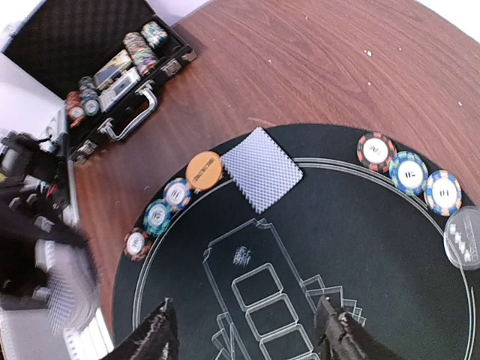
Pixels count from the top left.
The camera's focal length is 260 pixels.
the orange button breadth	2 in
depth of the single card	11 in
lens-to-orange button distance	12 in
